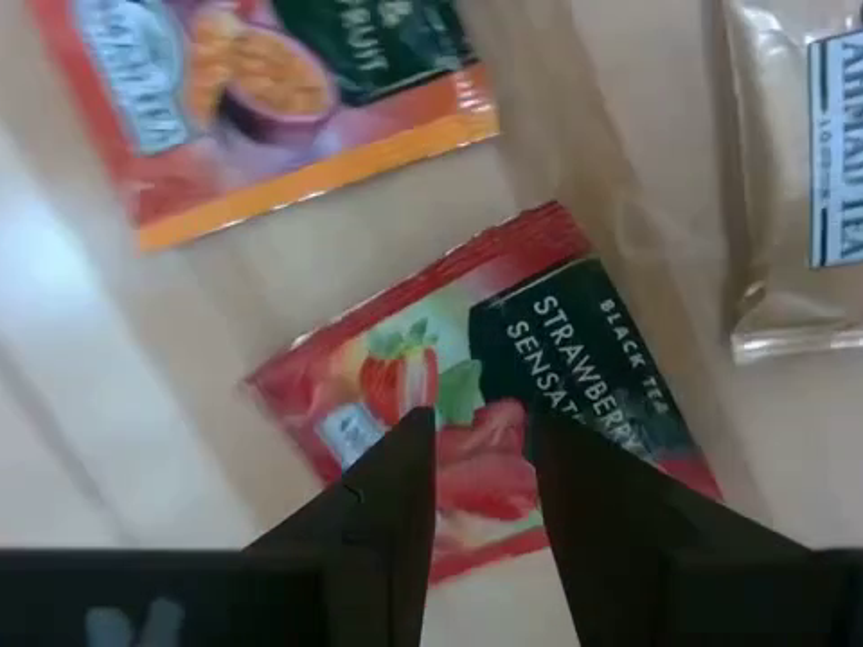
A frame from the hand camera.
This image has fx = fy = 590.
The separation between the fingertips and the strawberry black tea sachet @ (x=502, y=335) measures 0.7 in.
